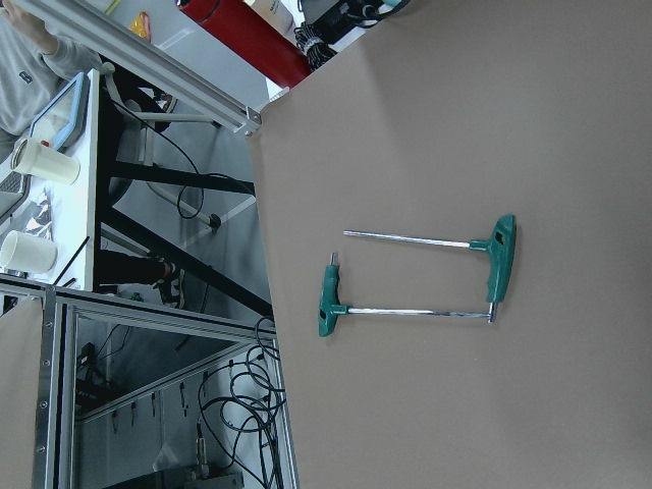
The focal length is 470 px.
1. Which of the spot at pixel (5, 218) and the spot at pixel (82, 234) is at the front, depth-wise?
a) the spot at pixel (82, 234)
b) the spot at pixel (5, 218)
a) the spot at pixel (82, 234)
2. please estimate depth for the spot at pixel (404, 373)
a) 0.244 m
b) 0.478 m
b) 0.478 m
3. How far does the spot at pixel (327, 118) lie from the point of view of this shot?
a) 0.358 m
b) 1.165 m
c) 0.646 m
d) 2.101 m
c) 0.646 m
4. How far away from the viewer does the spot at pixel (392, 162) sit?
a) 0.558 m
b) 1.103 m
c) 0.282 m
a) 0.558 m
